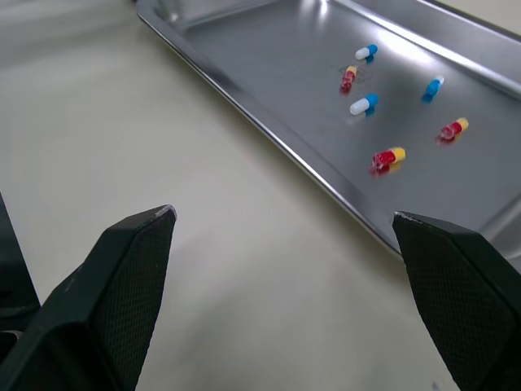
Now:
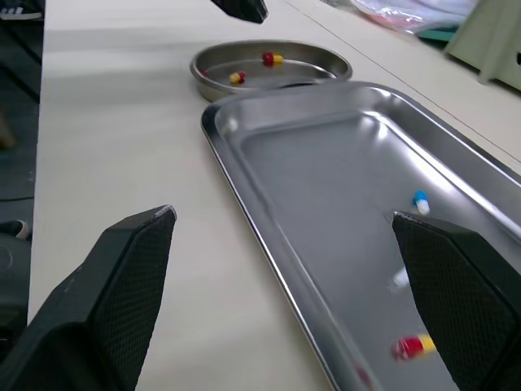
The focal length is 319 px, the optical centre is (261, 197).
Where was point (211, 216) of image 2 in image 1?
[173, 98]
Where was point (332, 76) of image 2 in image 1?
out of view
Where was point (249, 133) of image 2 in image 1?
[189, 24]
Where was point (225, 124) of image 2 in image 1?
[166, 12]
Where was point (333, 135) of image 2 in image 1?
[279, 14]
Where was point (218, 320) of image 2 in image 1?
[204, 177]
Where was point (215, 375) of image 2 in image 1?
[213, 217]
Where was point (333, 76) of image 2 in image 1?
out of view
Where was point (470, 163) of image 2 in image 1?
[415, 11]
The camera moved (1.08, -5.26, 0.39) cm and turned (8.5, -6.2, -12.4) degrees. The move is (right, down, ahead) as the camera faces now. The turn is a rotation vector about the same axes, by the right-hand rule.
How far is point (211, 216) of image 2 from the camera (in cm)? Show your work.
Same point in image 1: (173, 98)
Lens distortion: small
Corrected for the turn = (173, 98) rotated by (-8.5, 6.2, 12.4) degrees = (228, 137)
Parallax in y = 137 − 216 = -79 px
Pixels from centre = 137 − 197 = -60 px
Depth = (focal length × move down − pixels from centre × move ahead) / parallax = (319 × (-5.26) − (-60) × 0.39) / (-79) = (-1677.94 − (-23.4)) / (-79) = -1654.54 / (-79) = 20.9 cm
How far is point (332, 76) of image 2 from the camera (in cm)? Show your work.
Same point in image 1: out of view, so can't triangulate
Depth ≈ 37.1 cm
